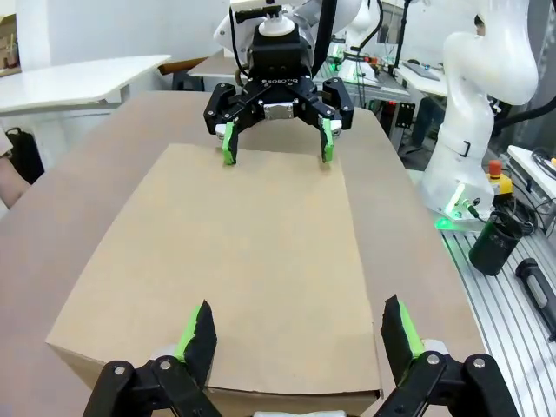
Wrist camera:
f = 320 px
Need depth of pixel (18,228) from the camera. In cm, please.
31.3 centimeters
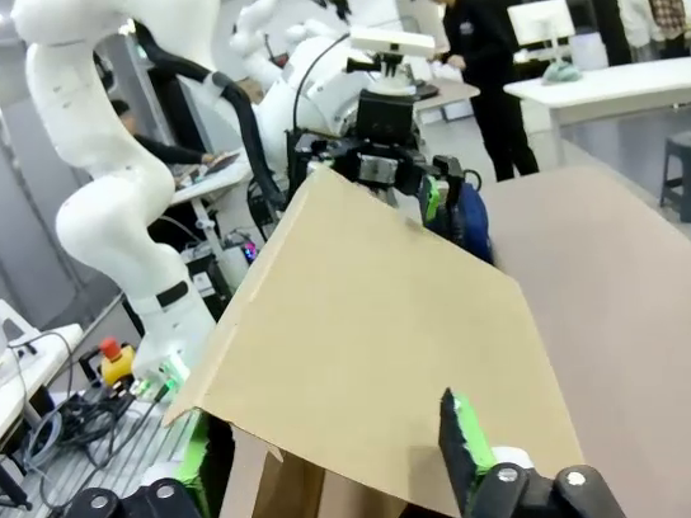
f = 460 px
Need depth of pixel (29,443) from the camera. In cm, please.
65.9 centimeters
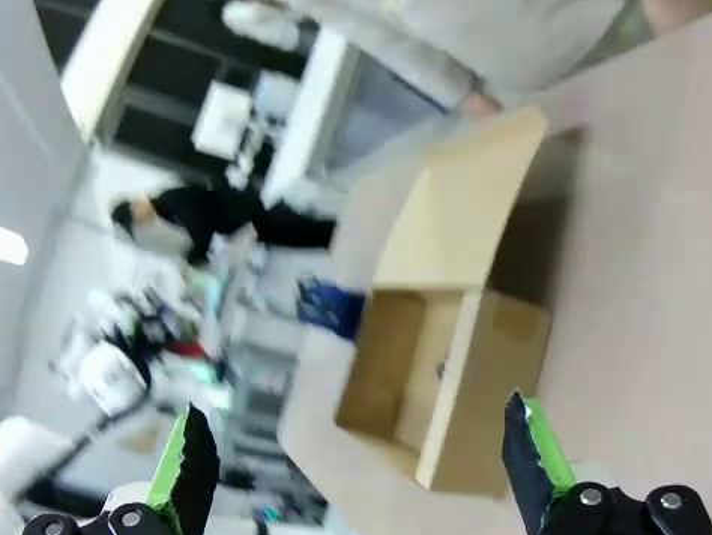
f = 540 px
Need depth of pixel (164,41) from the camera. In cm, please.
587.7 centimeters
